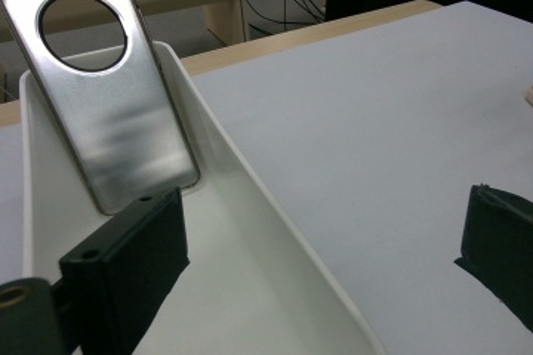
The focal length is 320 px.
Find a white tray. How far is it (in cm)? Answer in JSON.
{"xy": [282, 244], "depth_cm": 15.3}
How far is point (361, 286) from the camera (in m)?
0.214
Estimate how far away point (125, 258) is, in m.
0.066
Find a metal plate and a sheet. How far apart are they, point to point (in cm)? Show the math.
Metal plate: at (111, 111), depth ≈ 23.4 cm
Sheet: at (370, 126), depth ≈ 33.2 cm
Difference across the image ≈ 21.2 cm
Depth difference = 33.2 − 23.4 = 9.8 cm
Total distance = √(difference across the image² + depth difference²) = √(21.2² + 9.8²) = 23.4 cm
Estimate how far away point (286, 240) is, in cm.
14.4
